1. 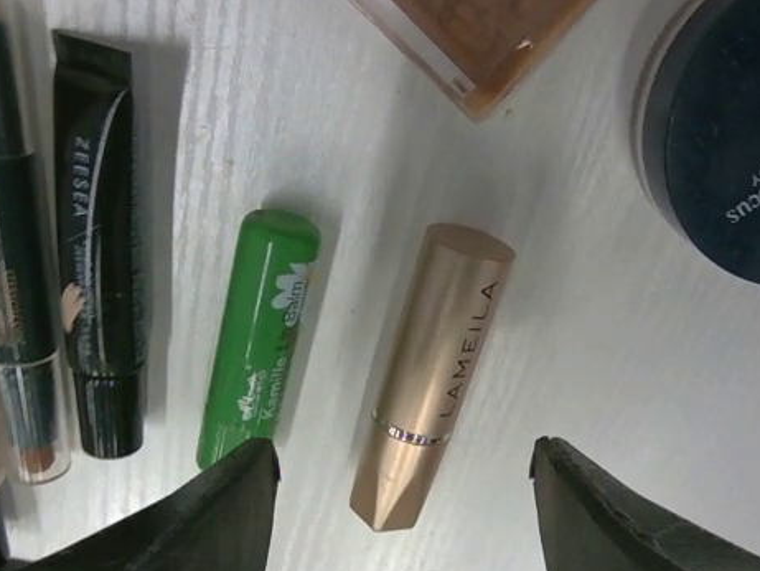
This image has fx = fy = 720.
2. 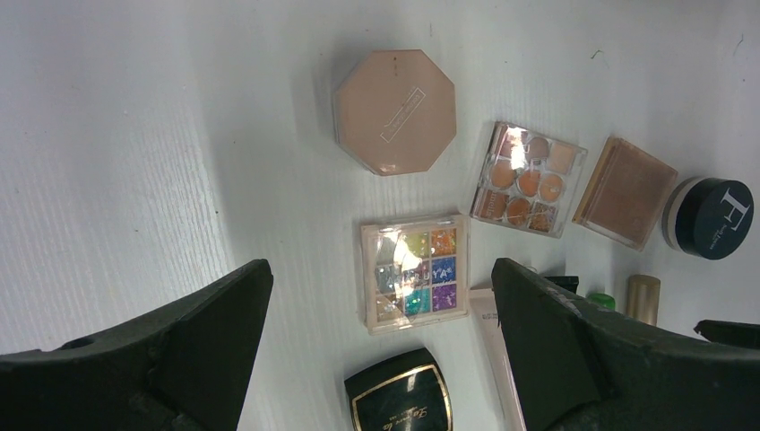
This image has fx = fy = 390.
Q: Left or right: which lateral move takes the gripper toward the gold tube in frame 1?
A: right
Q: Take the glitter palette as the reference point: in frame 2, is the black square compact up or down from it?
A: down
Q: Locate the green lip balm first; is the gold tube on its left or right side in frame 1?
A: right
